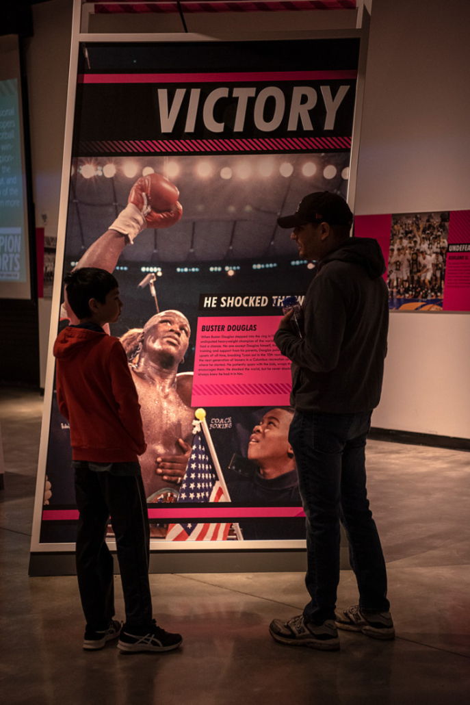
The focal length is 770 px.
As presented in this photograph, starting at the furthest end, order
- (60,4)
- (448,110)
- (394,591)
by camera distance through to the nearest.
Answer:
1. (60,4)
2. (448,110)
3. (394,591)

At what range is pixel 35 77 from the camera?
9.44m

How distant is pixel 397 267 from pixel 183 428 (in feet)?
13.0

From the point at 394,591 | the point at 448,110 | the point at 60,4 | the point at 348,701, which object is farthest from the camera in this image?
the point at 60,4

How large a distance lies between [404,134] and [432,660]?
517 cm

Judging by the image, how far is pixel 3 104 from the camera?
977 centimetres

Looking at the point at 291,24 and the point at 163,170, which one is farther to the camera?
the point at 291,24

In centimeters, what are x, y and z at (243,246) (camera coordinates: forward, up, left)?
(350, 49, -4)

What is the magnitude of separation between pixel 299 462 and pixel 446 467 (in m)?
3.57

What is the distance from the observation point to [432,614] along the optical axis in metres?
3.10

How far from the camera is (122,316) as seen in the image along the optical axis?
3.51 m

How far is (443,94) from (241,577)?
4.75 m

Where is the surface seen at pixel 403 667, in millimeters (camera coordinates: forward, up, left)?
(2615, -1073, -577)

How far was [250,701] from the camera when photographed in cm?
237

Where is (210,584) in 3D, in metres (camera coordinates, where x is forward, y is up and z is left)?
(3.43, -1.04, 0.11)

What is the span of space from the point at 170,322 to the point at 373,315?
1.16m

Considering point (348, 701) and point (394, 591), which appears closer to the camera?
point (348, 701)

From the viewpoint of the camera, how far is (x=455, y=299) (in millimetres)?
6578

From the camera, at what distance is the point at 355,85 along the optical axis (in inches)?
134

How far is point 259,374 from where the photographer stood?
3.55 m

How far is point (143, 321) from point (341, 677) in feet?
5.69

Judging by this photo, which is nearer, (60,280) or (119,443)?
(119,443)

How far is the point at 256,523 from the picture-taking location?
354cm
